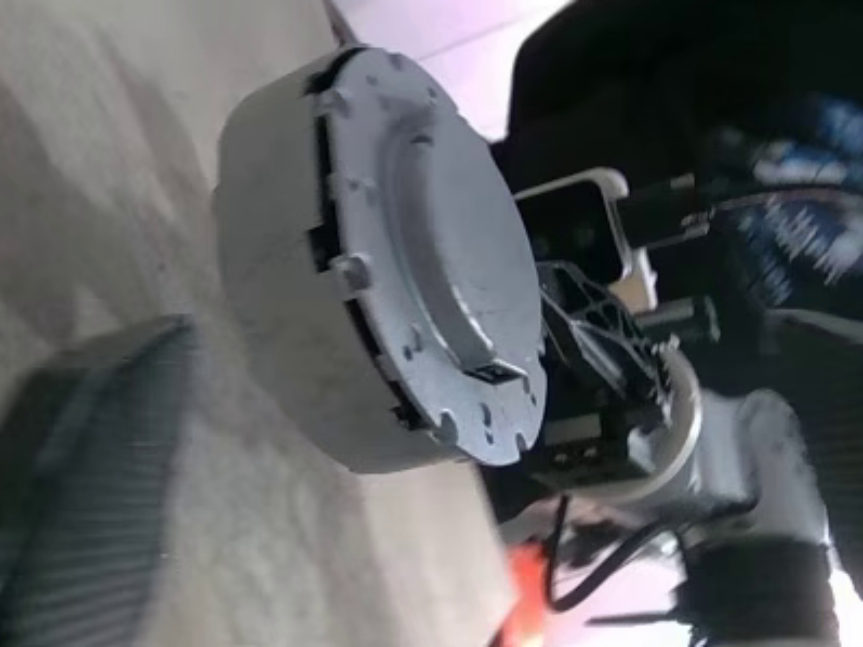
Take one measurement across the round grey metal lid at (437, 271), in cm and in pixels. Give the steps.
Physical size ≈ 8.3 cm
Opposite edges: (352, 57), (513, 459)
Apparent size = √((513 - 352)² + (459 - 57)²) = 433 px
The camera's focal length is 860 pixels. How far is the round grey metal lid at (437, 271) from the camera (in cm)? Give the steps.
Distance = focal length · physical size / apparent size = 860 · 8.3 / 433 = 16.5 cm
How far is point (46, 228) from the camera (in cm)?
20.0
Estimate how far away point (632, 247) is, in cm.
30.8
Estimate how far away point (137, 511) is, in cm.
8.1
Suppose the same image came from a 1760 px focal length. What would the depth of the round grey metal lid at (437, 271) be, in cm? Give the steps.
Distance = focal length · physical size / apparent size = 1760 · 8.3 / 433 = 33.7 cm
